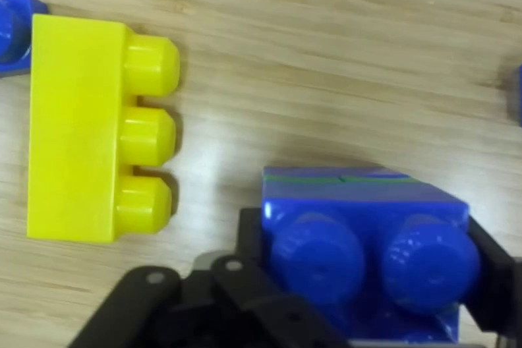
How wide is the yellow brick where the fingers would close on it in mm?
approx. 63 mm
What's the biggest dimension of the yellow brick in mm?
approx. 96 mm
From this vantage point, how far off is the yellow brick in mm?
approx. 211 mm
